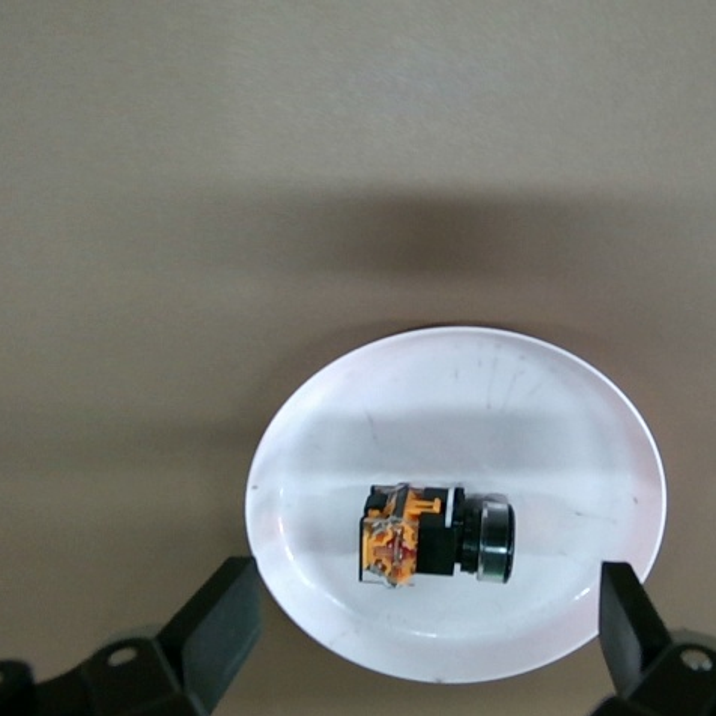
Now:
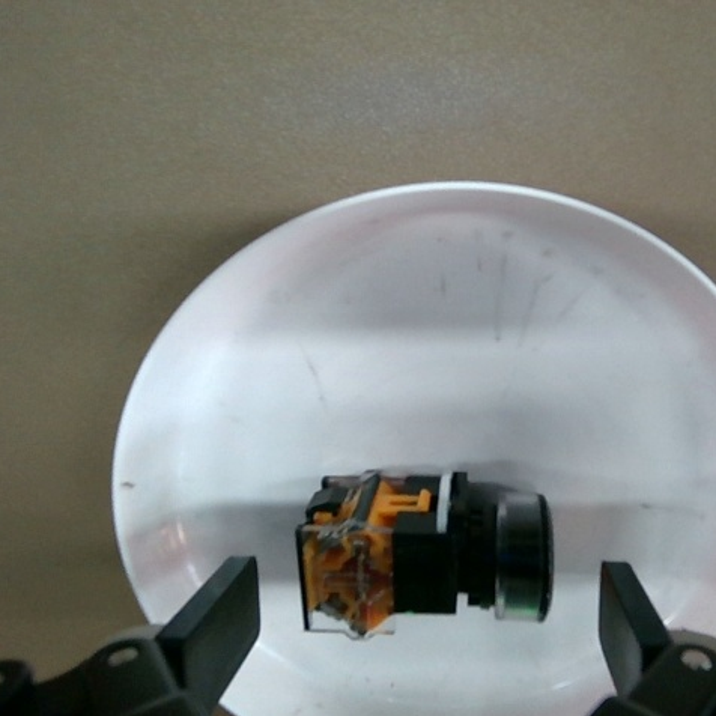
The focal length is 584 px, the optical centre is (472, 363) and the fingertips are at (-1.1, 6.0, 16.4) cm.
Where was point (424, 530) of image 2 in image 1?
[438, 525]
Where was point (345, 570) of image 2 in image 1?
[386, 546]
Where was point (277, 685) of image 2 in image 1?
[331, 617]
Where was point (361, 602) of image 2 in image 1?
[395, 565]
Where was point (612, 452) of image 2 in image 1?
[557, 478]
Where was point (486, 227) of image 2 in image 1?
[484, 342]
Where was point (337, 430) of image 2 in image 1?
[382, 457]
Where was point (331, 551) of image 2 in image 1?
[379, 534]
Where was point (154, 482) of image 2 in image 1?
[267, 484]
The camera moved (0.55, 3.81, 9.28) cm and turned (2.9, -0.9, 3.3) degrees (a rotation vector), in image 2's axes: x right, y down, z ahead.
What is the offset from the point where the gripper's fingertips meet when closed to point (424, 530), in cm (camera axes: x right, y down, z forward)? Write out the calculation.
Same point in image 1: (438, 525)
Lens distortion: small
Without the rotation = (438, 525) rotated by (-2.9, 0.9, -3.3) degrees = (457, 559)
Parallax in x = 457 − 424 = 33 px
Pixels from centre = 457 − 472 = -15 px
Depth = (focal length × move right − pixels from centre × move ahead) / parallax = (584 × 0.55 − (-15) × 9.28) / 33 = (321.2 − (-139.2)) / 33 = 460.4 / 33 = 14.0 cm
Right of the camera = (x − centre x) × depth / focal length = (424 − 472) × 14.0 / 584 = -1.2 cm
Down from the camera = (y − centre y) × depth / focal length = (530 − 363) × 14.0 / 584 = 4.0 cm
Offset = (right, down, depth) − fingertips = (-1.2, 4.0, 14.0) − (-1.1, 6.0, 16.4) = (-0.1, -2.0, -2.4) cm
Between the fingers? no
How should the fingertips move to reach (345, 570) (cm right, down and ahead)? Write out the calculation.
Same point in image 1: (386, 546)
Lens distortion: small
Without the rotation = (386, 546) rotated by (-2.9, 0.9, -3.3) degrees = (406, 583)
Parallax in x = 406 − 345 = 61 px
Pixels from centre = 406 − 472 = -66 px
Depth = (focal length × move right − pixels from centre × move ahead) / parallax = (584 × 0.55 − (-66) × 9.28) / 61 = (321.2 − (-612.48)) / 61 = 933.68 / 61 = 15.3 cm
Right of the camera = (x − centre x) × depth / focal length = (345 − 472) × 15.3 / 584 = -3.3 cm
Down from the camera = (y − centre y) × depth / focal length = (570 − 363) × 15.3 / 584 = 5.4 cm
Offset = (right, down, depth) − fingertips = (-3.3, 5.4, 15.3) − (-1.1, 6.0, 16.4) = (-2.2, -0.6, -1.1) cm
Between the fingers? maybe
